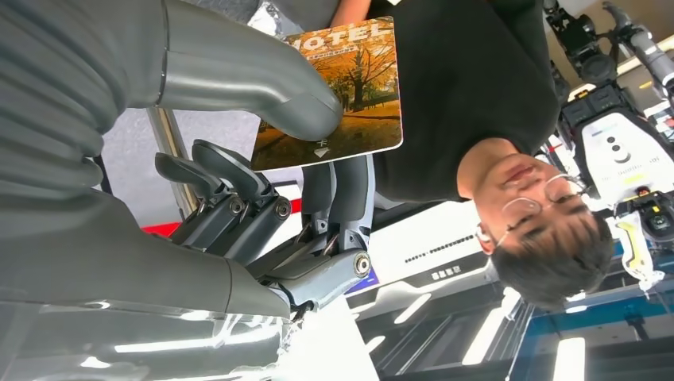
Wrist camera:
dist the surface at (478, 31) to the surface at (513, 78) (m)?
0.105 m
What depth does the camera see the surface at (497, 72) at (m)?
0.611 m
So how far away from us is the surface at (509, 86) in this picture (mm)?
611 mm
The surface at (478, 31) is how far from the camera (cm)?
61.1 cm
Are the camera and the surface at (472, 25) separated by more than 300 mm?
Yes
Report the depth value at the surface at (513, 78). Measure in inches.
24.1 in
